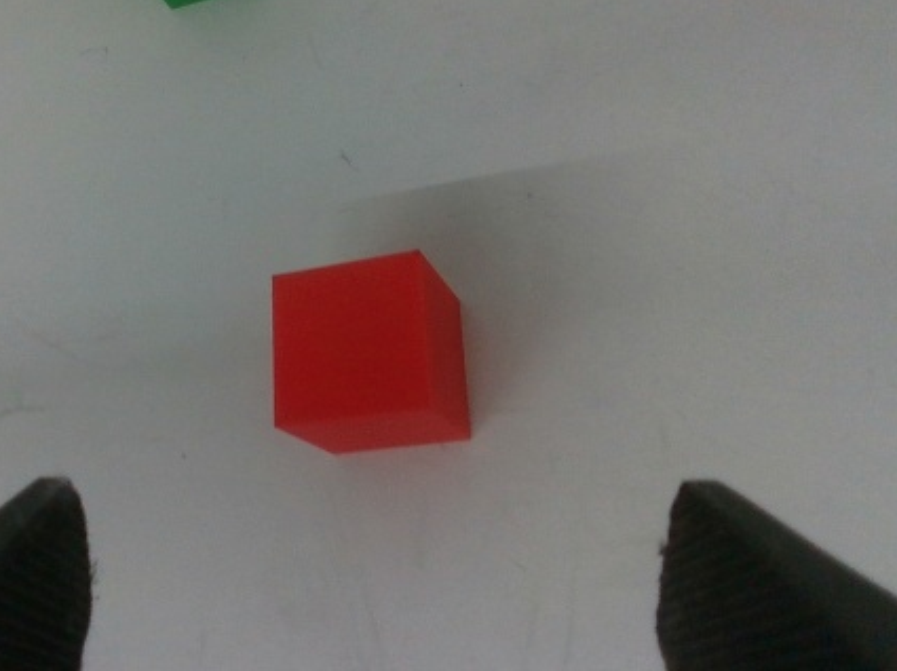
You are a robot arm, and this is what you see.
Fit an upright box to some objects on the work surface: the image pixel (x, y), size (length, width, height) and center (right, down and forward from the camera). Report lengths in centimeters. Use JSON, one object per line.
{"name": "red cube", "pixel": [370, 353], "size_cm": [4.8, 4.8, 6.2], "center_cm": [-2.0, 1.1, 30.0]}

